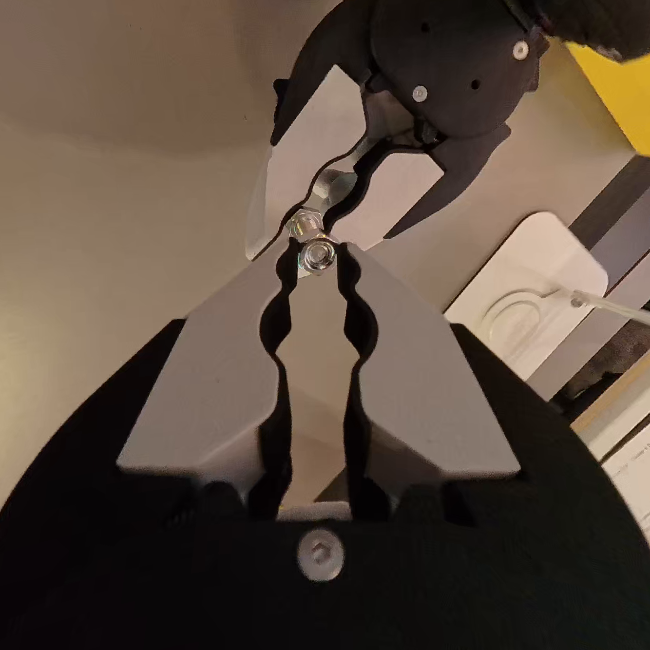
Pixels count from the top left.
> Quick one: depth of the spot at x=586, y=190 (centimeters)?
Close to 39.8 cm.
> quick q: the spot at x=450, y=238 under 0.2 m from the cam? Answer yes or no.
No
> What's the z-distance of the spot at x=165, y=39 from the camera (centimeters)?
It's roughly 24.9 cm from the lens.
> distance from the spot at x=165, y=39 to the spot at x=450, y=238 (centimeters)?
Approximately 29.3 cm.
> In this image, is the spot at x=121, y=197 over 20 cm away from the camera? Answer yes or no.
Yes
